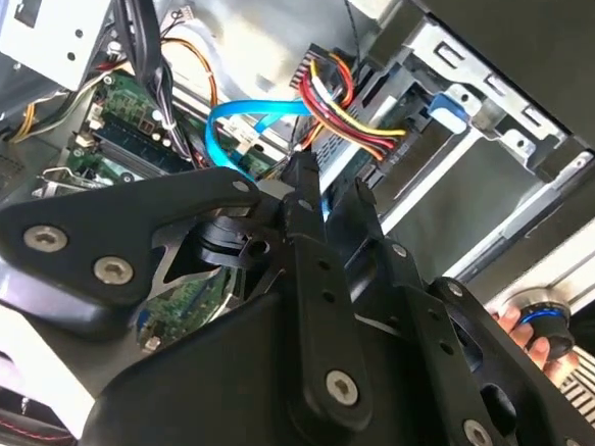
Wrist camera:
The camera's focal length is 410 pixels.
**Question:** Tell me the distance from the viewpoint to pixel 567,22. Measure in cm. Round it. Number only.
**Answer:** 14

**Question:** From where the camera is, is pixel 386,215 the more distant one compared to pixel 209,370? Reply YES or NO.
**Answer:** YES.

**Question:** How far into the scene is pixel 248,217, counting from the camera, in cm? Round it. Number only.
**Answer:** 11

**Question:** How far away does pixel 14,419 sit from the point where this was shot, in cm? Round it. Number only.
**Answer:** 31

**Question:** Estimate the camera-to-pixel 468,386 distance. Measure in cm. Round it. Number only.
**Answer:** 8

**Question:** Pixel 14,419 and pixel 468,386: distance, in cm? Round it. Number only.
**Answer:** 36

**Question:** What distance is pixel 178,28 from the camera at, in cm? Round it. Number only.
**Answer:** 29

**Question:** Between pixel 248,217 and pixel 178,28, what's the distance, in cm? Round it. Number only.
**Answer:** 24

